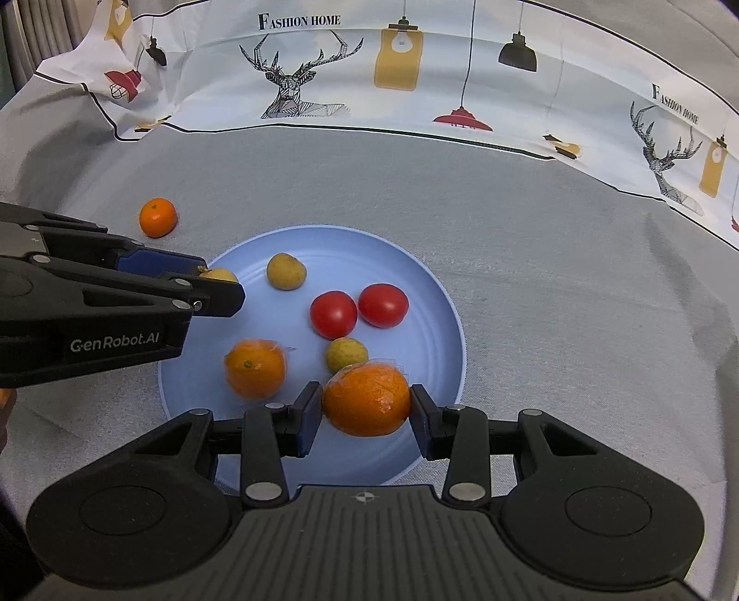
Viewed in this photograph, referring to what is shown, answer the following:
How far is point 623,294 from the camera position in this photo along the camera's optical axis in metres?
0.27

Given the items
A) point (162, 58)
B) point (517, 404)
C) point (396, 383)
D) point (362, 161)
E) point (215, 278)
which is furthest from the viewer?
point (162, 58)

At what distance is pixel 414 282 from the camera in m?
0.25

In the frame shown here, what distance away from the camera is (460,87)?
41.0cm

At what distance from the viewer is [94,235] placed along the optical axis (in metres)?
0.13

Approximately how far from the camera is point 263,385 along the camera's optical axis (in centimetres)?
19.0

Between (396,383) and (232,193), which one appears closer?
(396,383)

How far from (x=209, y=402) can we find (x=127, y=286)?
131 millimetres

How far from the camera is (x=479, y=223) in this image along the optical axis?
30.5 centimetres

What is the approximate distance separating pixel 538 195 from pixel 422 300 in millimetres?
209

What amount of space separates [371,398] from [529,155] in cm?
39.2

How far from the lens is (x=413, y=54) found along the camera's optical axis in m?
0.39

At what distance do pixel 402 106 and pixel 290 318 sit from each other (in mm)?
361

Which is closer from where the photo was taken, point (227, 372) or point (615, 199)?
point (227, 372)

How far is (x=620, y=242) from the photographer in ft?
0.98

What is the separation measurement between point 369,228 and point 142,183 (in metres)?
0.29

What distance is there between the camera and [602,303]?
26.2 cm

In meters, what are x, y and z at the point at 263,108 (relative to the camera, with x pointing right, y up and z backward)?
(-0.152, 0.301, -0.436)

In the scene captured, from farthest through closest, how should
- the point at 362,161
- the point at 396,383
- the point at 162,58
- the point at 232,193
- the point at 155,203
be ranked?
the point at 162,58
the point at 362,161
the point at 232,193
the point at 155,203
the point at 396,383

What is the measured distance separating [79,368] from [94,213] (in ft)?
1.23

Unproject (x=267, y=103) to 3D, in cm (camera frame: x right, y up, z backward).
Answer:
(-14.9, 31.5, -44.3)

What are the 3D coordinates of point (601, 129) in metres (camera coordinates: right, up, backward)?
(0.374, 0.288, -0.398)

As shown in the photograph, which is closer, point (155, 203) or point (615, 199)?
point (155, 203)
